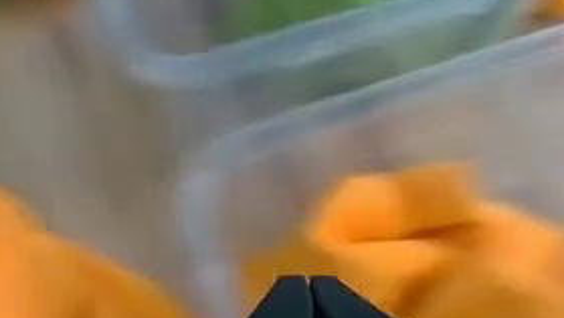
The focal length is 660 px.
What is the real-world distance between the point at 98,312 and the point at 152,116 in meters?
0.14

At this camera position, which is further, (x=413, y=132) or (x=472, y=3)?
(x=413, y=132)

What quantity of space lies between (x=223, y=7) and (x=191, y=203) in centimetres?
25.5

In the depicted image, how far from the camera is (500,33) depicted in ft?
1.10

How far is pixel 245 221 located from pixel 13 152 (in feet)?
0.51

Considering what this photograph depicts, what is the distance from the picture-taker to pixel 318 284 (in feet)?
0.34

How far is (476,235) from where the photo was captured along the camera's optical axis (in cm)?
30.0

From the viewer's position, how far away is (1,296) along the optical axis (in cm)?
33.8

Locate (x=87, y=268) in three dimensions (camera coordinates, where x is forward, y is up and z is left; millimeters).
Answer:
(368, -62, 111)

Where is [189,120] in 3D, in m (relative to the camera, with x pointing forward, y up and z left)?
(0.433, 0.025, 0.062)

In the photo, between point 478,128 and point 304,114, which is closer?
point 304,114

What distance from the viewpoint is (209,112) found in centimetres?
43.8

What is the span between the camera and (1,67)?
0.44 meters

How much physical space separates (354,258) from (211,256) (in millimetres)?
74

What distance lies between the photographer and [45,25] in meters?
0.46

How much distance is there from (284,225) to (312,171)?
0.138 feet

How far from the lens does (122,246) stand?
0.39 m

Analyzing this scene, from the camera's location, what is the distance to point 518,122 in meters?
0.45

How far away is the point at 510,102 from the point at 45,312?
12.90 inches

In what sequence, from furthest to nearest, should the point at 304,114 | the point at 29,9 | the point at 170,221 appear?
the point at 29,9 → the point at 170,221 → the point at 304,114

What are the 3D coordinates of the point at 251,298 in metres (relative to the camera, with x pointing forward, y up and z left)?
(0.339, -0.073, 0.016)

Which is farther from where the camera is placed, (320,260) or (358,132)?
(358,132)

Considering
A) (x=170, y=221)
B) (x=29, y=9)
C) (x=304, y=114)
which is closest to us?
(x=304, y=114)
